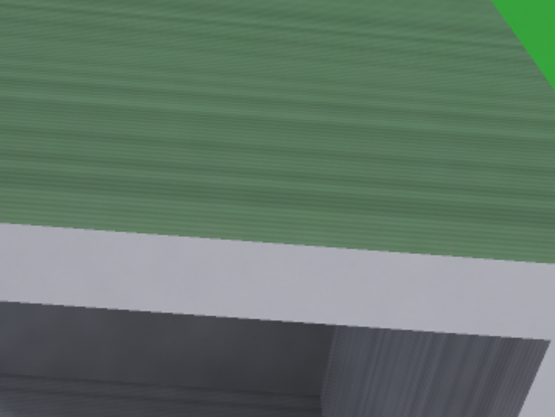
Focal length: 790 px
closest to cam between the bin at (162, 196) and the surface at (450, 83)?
The bin at (162, 196)
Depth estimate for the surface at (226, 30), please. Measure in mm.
Around 93 millimetres
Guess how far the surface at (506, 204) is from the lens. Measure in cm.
Around 6.9 centimetres
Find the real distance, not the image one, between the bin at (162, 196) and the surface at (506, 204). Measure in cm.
Around 2.9 centimetres
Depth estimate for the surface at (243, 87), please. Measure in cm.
Around 8.1 centimetres
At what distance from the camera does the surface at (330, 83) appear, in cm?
Around 8.4 centimetres
